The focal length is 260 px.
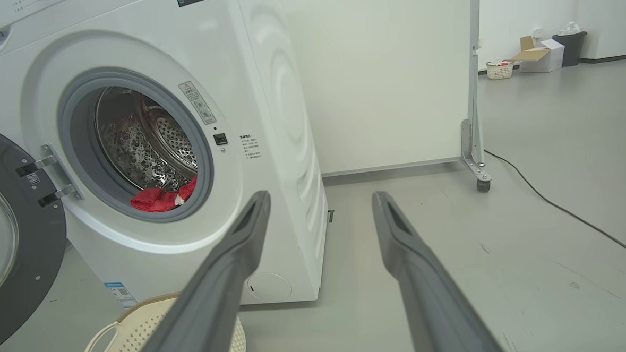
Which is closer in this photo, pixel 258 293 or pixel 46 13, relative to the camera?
pixel 46 13

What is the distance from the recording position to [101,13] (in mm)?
397

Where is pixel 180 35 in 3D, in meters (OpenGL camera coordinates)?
(-0.202, 0.214, -0.405)

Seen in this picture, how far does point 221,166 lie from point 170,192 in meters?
0.221

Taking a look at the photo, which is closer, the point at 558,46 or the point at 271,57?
the point at 271,57

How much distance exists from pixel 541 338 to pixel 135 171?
929 millimetres

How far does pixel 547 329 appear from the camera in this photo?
453 millimetres

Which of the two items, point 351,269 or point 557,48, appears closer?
point 351,269

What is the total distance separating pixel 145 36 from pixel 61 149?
0.327 m

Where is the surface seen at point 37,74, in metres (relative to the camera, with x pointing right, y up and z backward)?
(-0.480, 0.179, -0.440)

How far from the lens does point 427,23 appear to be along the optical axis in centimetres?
83.2

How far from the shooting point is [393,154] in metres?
1.034

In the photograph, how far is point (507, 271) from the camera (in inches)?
23.32

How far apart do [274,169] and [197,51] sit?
0.719ft

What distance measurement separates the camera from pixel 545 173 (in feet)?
3.000

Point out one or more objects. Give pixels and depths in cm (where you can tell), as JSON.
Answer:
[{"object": "wheeled stand", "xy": [475, 159], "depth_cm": 100.0}, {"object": "floor cable", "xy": [556, 206]}]

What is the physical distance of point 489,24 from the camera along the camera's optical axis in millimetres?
2458

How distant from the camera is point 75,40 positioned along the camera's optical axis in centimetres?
41.5
